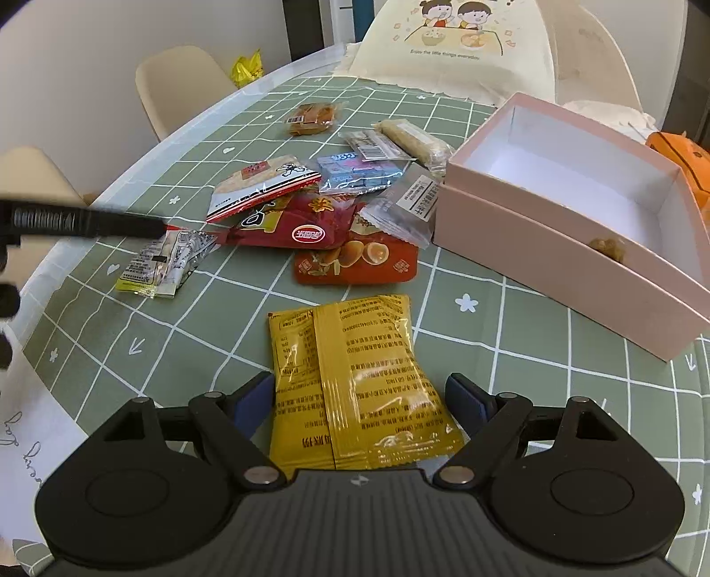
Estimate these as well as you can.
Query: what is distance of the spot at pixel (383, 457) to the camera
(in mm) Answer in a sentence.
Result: The distance from the camera to the spot at pixel (383, 457) is 111 mm.
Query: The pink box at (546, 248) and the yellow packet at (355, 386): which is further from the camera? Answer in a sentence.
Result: As for the pink box at (546, 248) and the yellow packet at (355, 386), the farther away is the pink box.
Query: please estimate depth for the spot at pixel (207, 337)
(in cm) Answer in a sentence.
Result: The spot at pixel (207, 337) has a depth from the camera of 19.0 cm.
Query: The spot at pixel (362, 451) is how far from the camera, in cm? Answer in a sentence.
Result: Along the camera's viewing axis, the spot at pixel (362, 451) is 11.2 cm out.
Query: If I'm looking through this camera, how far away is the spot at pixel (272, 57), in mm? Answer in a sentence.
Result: The camera sees the spot at pixel (272, 57) at a depth of 2270 mm.
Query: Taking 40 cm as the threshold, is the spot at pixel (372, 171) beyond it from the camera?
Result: No.
